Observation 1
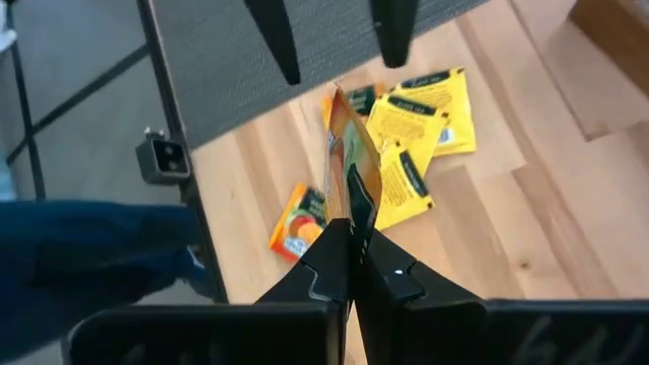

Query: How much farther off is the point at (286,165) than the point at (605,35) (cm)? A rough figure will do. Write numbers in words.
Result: Ten centimetres.
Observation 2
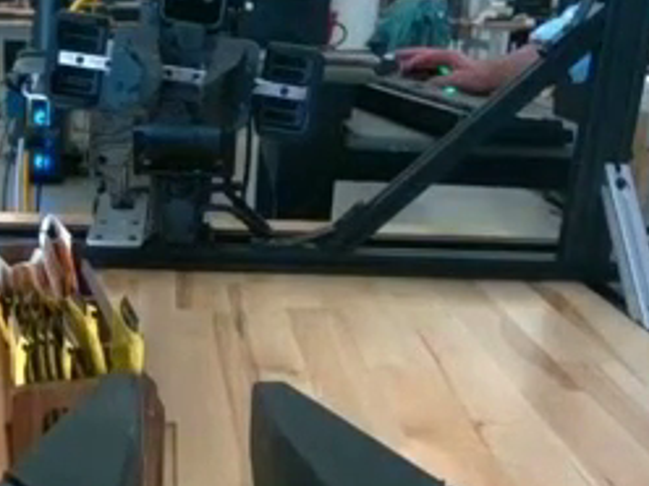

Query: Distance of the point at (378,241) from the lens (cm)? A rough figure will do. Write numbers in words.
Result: Sixty-seven centimetres.
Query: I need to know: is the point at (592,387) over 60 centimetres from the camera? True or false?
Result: False.
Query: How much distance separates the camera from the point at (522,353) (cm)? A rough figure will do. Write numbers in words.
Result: Fifty-one centimetres.
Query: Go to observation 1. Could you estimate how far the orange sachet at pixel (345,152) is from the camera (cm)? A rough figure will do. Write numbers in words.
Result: Eleven centimetres.
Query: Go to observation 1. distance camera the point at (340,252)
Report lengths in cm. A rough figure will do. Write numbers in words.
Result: Eight centimetres.
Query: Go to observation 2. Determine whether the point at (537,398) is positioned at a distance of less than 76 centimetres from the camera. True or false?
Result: True.
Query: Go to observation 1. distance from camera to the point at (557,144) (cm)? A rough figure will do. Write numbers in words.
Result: Twenty-six centimetres.
